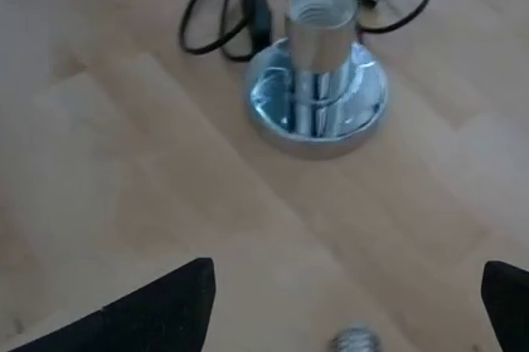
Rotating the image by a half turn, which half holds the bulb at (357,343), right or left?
left
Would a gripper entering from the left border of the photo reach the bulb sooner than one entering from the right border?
no
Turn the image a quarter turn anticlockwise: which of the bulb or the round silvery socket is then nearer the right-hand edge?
the bulb
